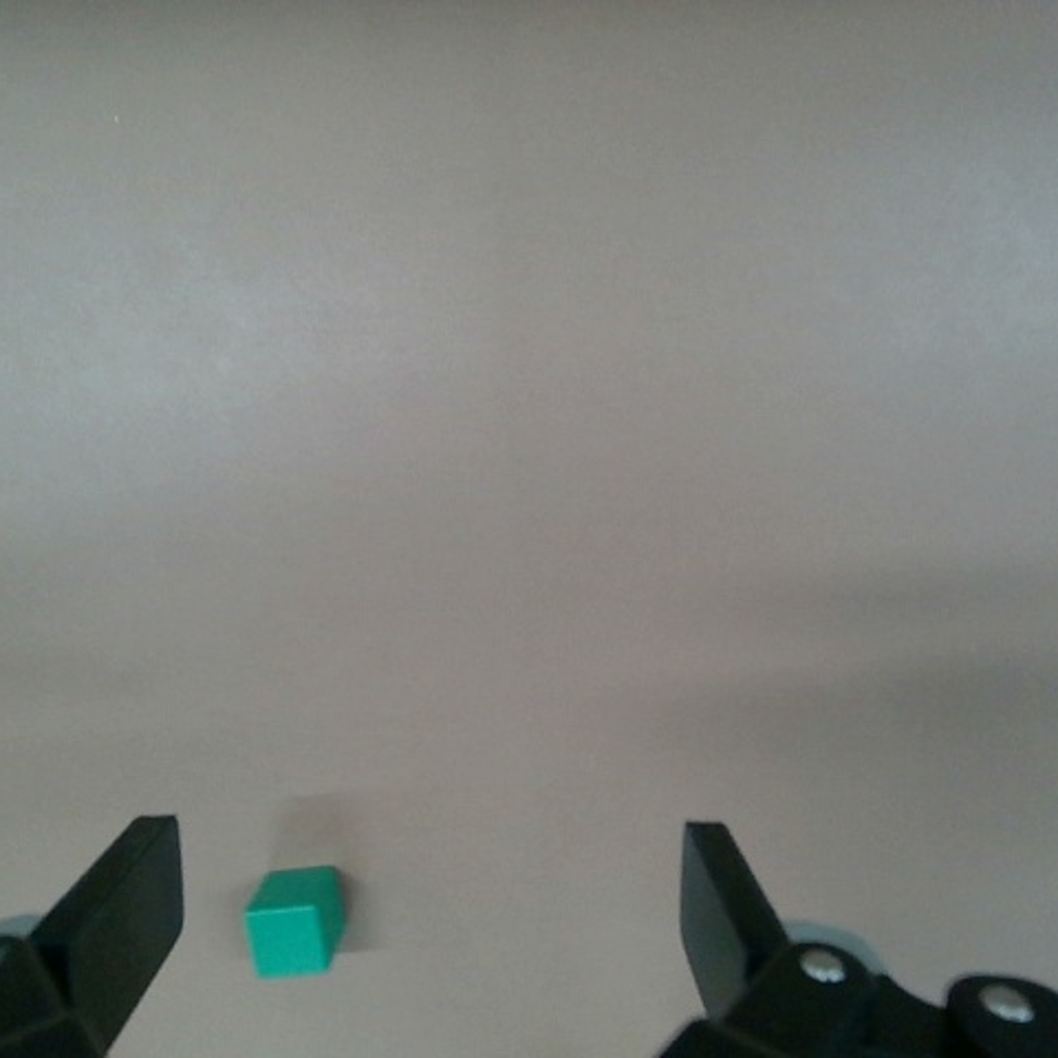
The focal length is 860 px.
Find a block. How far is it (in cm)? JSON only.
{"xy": [298, 904], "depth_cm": 54.3}
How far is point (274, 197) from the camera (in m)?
0.53
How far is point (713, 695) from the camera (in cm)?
55.9
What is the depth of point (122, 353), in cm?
54.9
